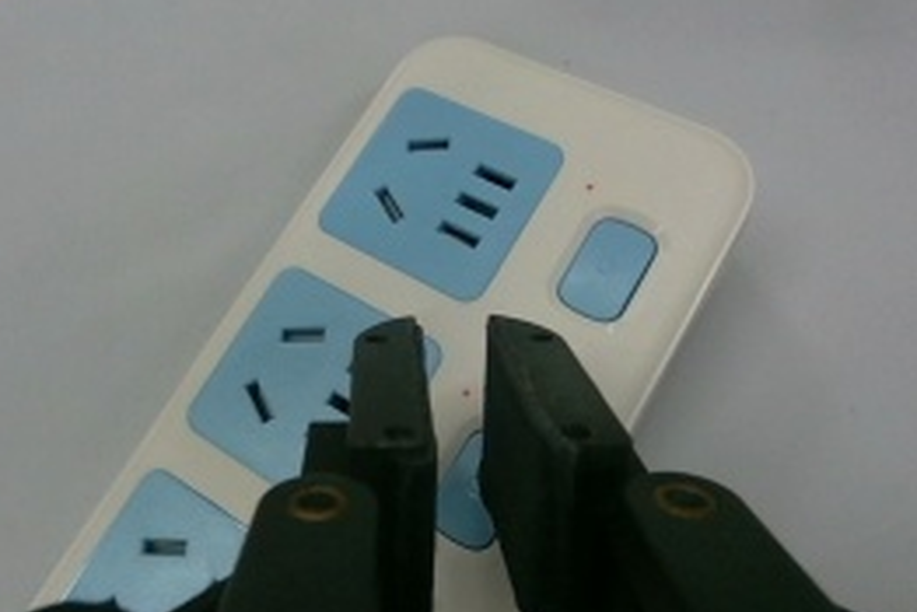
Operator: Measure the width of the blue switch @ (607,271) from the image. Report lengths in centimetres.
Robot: 1.0 centimetres
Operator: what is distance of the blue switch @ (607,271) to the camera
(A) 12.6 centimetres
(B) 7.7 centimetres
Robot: A
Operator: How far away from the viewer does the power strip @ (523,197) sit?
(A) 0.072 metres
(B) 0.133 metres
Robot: B
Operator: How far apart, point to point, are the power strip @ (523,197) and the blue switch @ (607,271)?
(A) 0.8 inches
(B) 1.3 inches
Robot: A
